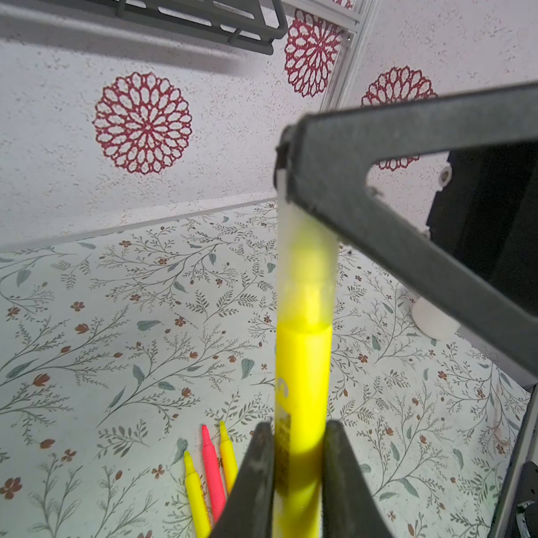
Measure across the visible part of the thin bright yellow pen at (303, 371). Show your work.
Physical size ≈ 1.5 cm
Endpoints: (275, 371), (330, 372)
Size in the image = √((330 − 275)² + (372 − 371)²) = 55 px
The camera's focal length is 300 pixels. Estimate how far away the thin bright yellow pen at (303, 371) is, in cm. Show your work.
Depth = focal length × physical size ÷ size in the image = 300 × 1.5 ÷ 55 = 8.2 cm
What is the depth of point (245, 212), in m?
0.74
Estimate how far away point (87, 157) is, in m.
0.51
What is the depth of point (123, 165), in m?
0.55
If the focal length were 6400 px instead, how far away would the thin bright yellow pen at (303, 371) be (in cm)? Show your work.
Depth = focal length × physical size ÷ size in the image = 6400 × 1.5 ÷ 55 = 174.5 cm
